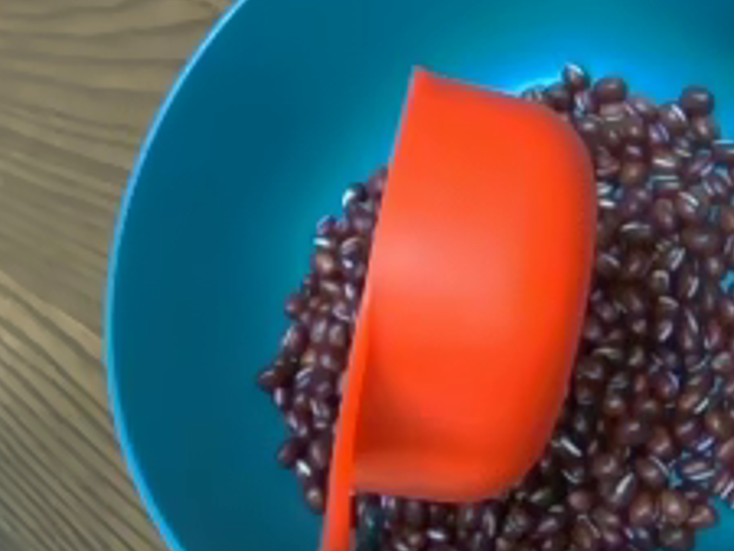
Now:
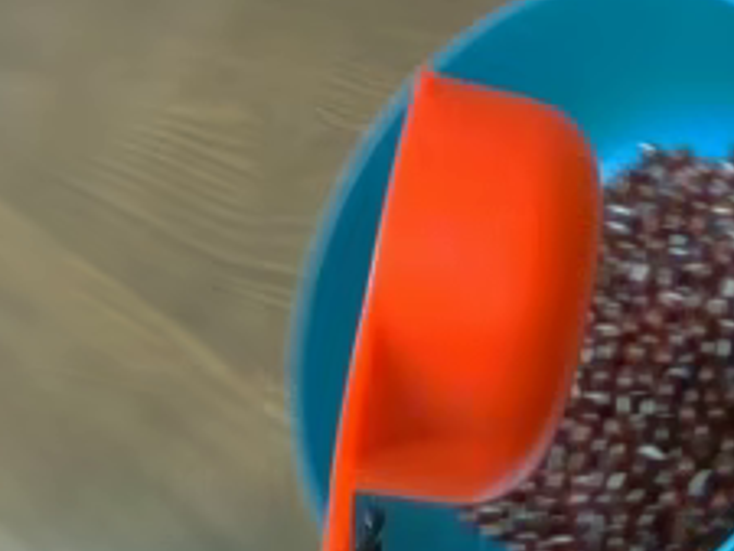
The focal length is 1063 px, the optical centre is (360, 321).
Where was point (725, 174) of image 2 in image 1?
[671, 120]
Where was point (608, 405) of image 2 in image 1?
hidden
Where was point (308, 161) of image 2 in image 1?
out of view
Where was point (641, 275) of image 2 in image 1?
hidden
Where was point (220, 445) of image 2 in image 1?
out of view
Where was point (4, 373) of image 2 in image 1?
out of view
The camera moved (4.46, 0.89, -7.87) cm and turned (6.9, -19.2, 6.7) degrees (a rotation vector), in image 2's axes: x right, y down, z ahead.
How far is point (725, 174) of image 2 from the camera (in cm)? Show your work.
Same point in image 1: (671, 120)
Lens distortion: small
Corrected for the turn = (671, 120) rotated by (-6.9, 19.2, -6.7) degrees = (1082, 165)
Parallax in x = 1082 - 725 = 357 px
Pixels from centre = 1082 - 360 = 722 px
Depth = (focal length * move right - pixels from centre * move ahead) / parallax = (1063 * 4.46 - 722 * (-7.87)) / 357 = (4740.98 - (-5682.14)) / 357 = 10423.12 / 357 = 29.2 cm
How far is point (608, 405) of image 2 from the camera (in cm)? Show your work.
Same point in image 1: hidden, so can't triangulate
Estimated depth ≈ 28.3 cm
